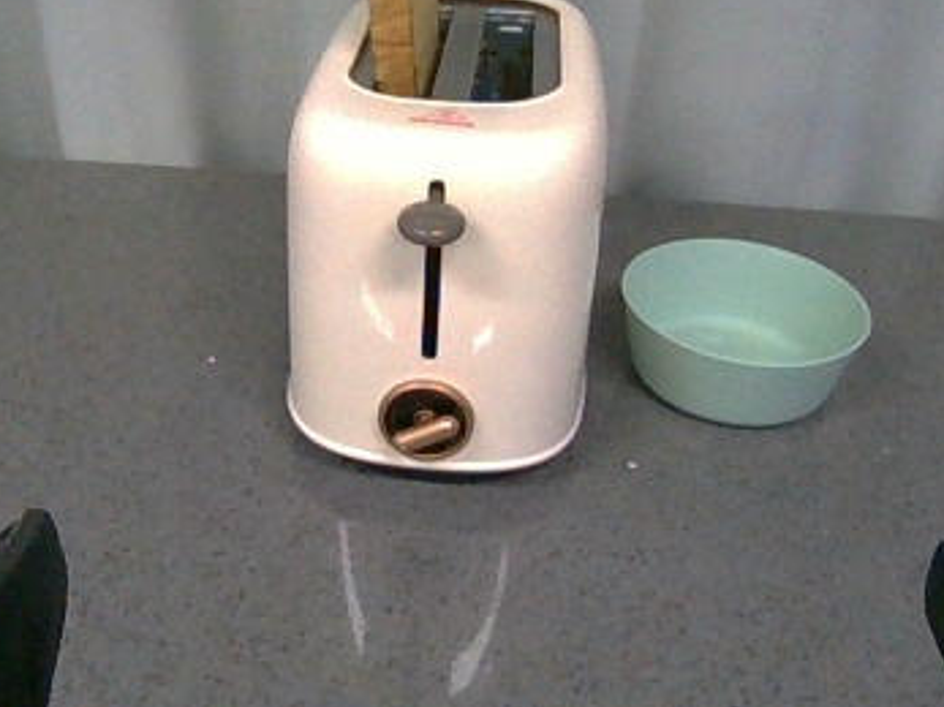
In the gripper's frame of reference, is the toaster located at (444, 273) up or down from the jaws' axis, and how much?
11.7 centimeters down

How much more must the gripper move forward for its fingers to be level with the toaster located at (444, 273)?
28.5 centimeters

